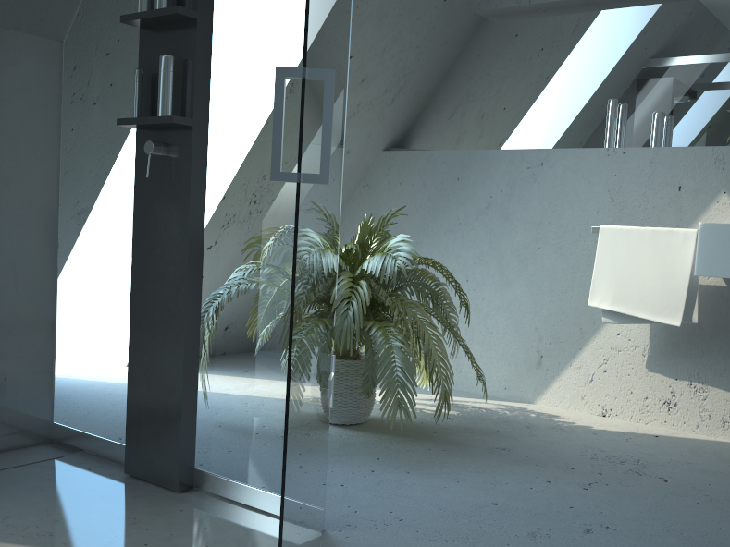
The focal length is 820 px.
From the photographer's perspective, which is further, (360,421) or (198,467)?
(360,421)

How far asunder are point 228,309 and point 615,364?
209 centimetres

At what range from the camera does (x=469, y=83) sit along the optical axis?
14.1 ft

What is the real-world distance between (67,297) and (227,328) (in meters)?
0.78

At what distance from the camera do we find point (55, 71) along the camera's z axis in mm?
2767

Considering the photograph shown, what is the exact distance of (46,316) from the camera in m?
2.81

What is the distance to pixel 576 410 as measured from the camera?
383cm

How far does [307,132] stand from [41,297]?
1.96m

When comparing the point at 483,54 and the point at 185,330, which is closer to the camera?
the point at 185,330

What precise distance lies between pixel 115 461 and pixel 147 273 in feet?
2.18

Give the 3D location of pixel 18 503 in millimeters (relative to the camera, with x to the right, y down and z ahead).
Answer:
(-951, 630, 2229)

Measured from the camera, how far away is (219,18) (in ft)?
7.66

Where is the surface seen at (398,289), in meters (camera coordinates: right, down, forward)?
(0.14, 0.07, 3.38)

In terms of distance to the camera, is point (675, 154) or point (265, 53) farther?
point (675, 154)

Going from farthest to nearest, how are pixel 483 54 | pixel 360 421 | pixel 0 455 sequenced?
pixel 483 54
pixel 360 421
pixel 0 455

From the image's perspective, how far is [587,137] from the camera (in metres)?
3.92

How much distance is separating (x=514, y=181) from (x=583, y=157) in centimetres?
36

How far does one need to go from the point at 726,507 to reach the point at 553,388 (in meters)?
1.40

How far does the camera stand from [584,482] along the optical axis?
2701mm

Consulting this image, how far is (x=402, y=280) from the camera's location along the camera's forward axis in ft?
11.4

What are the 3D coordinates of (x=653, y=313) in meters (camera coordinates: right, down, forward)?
(1.20, 0.17, 3.42)

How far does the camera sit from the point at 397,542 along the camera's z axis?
6.82 ft

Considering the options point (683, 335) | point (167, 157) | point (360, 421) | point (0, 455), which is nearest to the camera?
point (167, 157)
